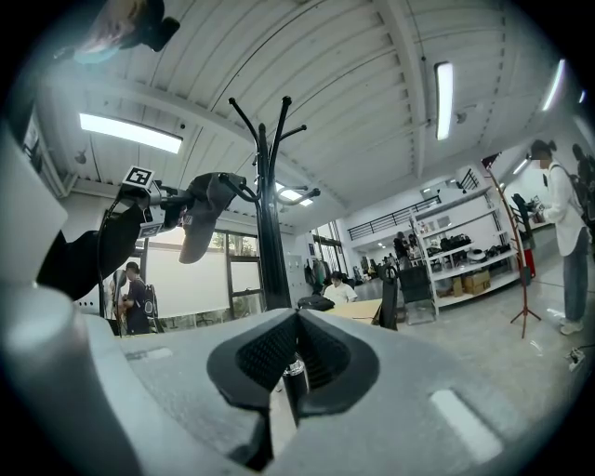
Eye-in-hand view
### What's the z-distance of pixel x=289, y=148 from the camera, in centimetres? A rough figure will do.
172 cm

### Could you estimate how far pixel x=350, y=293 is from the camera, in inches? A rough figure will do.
83 in

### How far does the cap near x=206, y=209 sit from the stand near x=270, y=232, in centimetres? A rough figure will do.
21 cm

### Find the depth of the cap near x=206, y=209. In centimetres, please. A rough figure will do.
34 cm

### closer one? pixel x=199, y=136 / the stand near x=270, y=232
the stand near x=270, y=232

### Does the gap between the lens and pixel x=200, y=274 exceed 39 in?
yes

